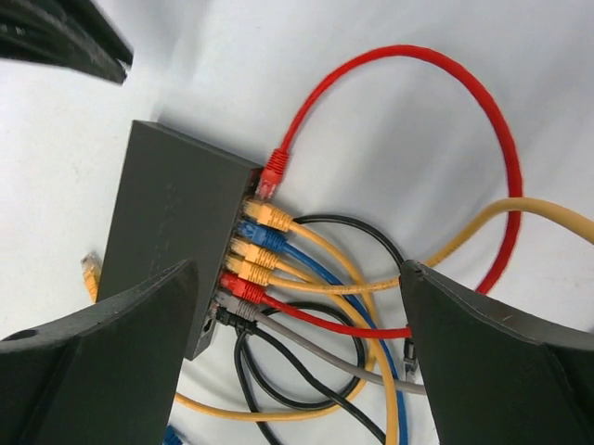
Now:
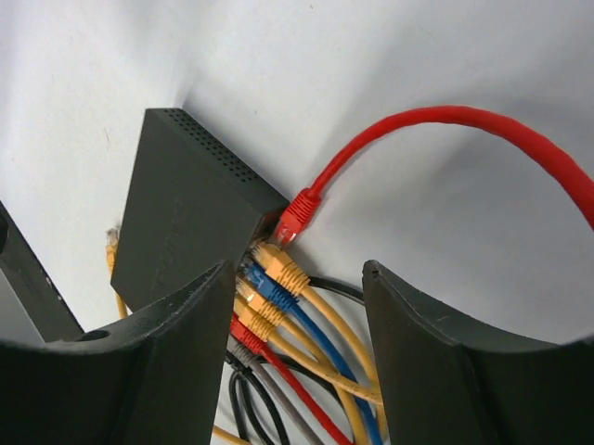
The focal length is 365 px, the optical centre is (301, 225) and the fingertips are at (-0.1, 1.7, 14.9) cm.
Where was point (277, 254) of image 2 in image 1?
[263, 204]
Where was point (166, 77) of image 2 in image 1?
[141, 102]
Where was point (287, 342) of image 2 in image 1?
[284, 279]
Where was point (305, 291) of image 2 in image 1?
[292, 225]
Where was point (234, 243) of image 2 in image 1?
[228, 203]
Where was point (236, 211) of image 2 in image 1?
[227, 175]
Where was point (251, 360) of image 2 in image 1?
[255, 311]
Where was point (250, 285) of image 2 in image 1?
[244, 239]
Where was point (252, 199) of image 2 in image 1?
[239, 162]
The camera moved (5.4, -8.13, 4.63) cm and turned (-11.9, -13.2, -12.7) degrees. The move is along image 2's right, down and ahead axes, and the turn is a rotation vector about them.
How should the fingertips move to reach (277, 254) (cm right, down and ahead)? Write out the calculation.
Same point in image 1: (263, 204)
Lens distortion: small
With the camera's turn undone = (263, 204) rotated by (11.9, 13.2, 12.7) degrees = (362, 127)
Disparity in y = 127 - 254 = -127 px
Pixels from centre = 127 - 225 = -98 px
Depth = (focal length × move down - pixels from centre × move ahead) / disparity = (365 × (-8.13) - (-98) × 4.63) / (-127) = (-2967.45 - (-453.74)) / (-127) = -2513.71 / (-127) = 19.8 cm
Right of the camera = (x - centre x) × depth / focal length = (277 - 301) × 19.8 / 365 = -1.3 cm
Down from the camera = (y - centre y) × depth / focal length = (254 - 225) × 19.8 / 365 = 1.6 cm
From the fingertips = (right, down, depth) - fingertips = (-1.3, 1.6, 19.8) - (-0.1, 1.7, 14.9) = (-1.2, -0.1, 4.9) cm
Would closing now pinch that exact spot? no
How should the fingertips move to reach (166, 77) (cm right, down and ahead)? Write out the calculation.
Same point in image 1: (141, 102)
Lens distortion: small
With the camera's turn undone = (141, 102) rotated by (11.9, 13.2, 12.7) degrees = (262, -4)
Disparity in x = 262 - 166 = 96 px
Pixels from centre = 262 - 301 = -39 px
Depth = (focal length × move right - pixels from centre × move ahead) / disparity = (365 × 5.4 - (-39) × 4.63) / 96 = (1971 - (-180.57)) / 96 = 2151.57 / 96 = 22.4 cm
Right of the camera ≈ -8.4 cm
Down from the camera ≈ -9.2 cm
From the fingertips = (right, down, depth) - fingertips = (-8.4, -9.2, 22.4) - (-0.1, 1.7, 14.9) = (-8.3, -10.9, 7.5) cm
Would closing now pinch that exact spot? no
